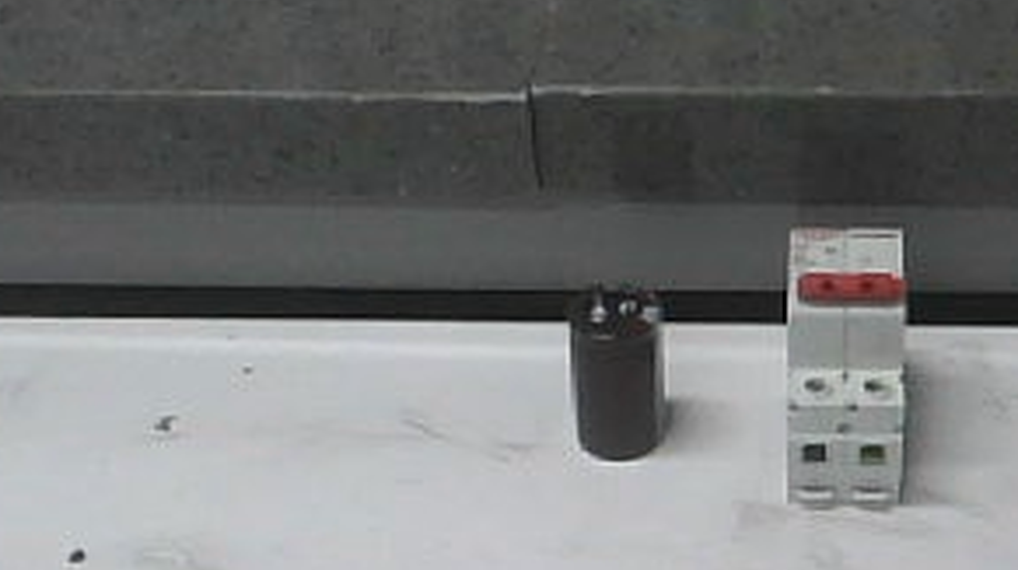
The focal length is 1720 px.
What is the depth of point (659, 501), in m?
0.550
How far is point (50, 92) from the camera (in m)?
0.576
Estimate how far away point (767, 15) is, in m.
0.597
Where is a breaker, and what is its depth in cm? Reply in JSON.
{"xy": [841, 302], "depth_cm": 51.8}
